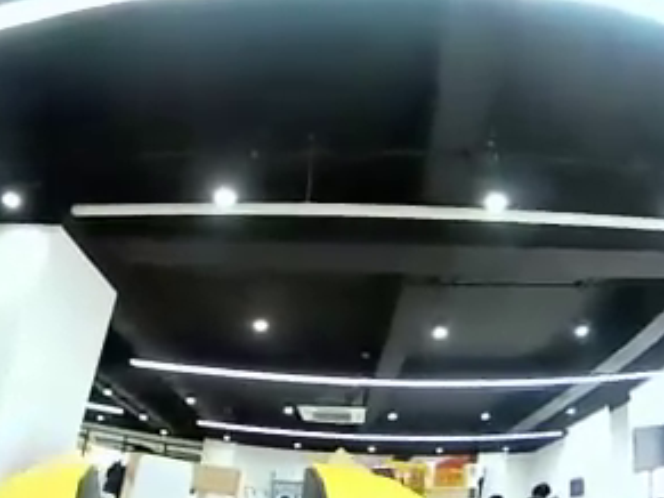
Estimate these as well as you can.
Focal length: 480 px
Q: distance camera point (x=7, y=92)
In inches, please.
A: 97.8in
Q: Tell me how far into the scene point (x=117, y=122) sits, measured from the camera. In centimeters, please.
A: 279.9cm
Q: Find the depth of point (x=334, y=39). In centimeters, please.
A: 239.3cm
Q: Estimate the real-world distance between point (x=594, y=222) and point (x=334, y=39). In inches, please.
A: 81.0in
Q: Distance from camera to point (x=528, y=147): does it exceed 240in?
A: no
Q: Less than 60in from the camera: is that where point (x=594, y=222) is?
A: no
